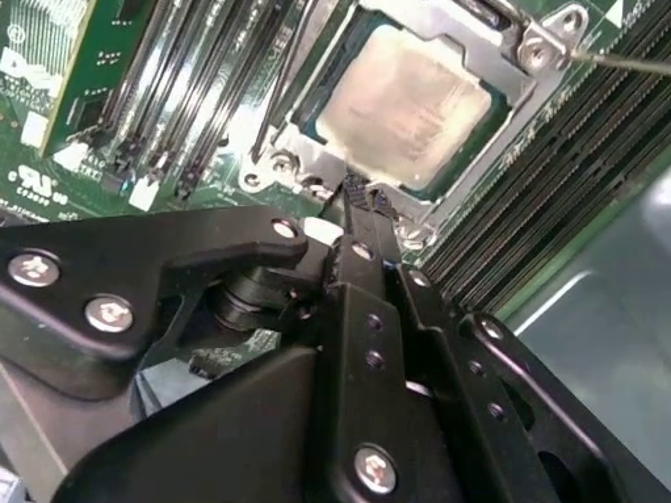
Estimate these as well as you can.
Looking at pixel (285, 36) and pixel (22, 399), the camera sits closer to pixel (22, 399).
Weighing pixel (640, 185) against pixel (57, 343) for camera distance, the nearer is pixel (57, 343).
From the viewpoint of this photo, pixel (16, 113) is 16.4 cm away.
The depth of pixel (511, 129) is 16.8 cm.
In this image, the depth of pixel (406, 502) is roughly 6.1 cm.
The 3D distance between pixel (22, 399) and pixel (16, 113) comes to 13.5 cm.
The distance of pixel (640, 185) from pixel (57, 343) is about 18.7 cm.
